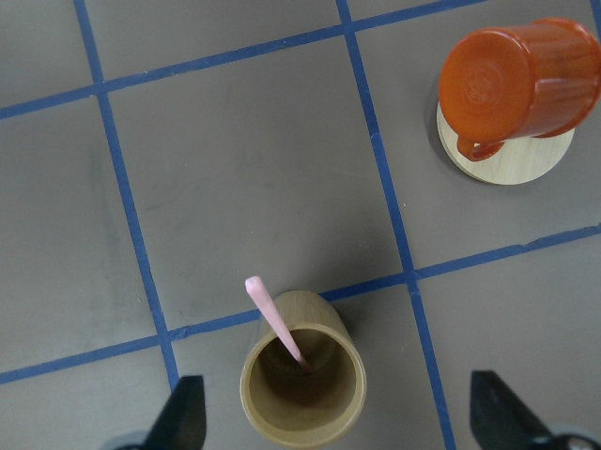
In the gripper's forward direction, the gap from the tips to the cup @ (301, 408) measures 15.7 centimeters.
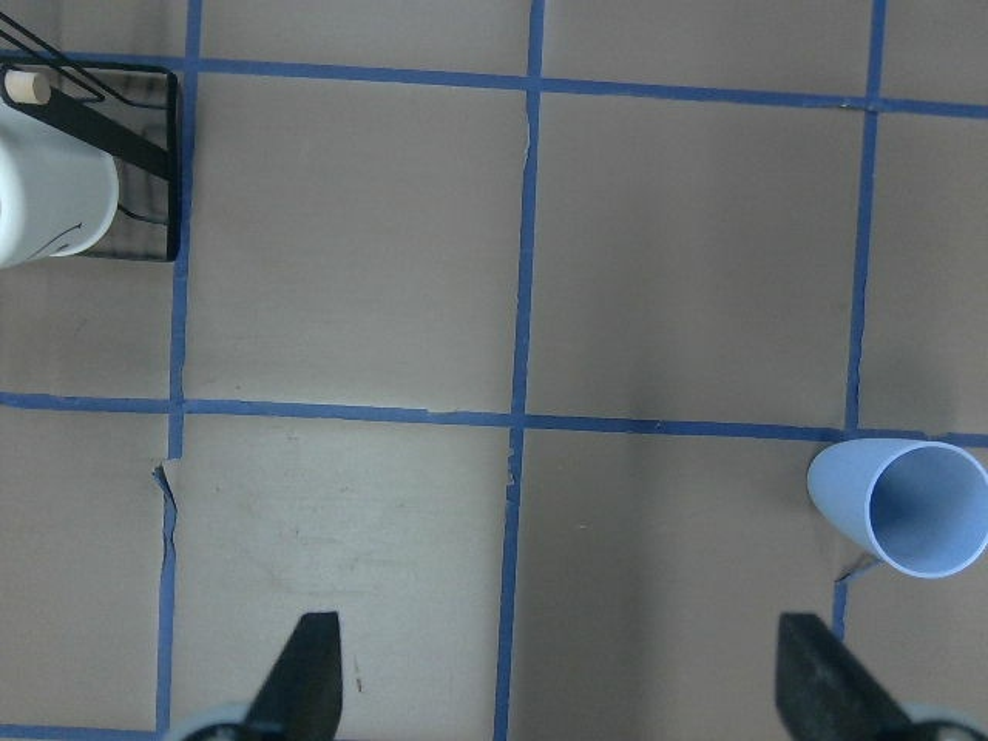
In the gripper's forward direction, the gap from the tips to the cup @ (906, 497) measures 32.9 centimeters.
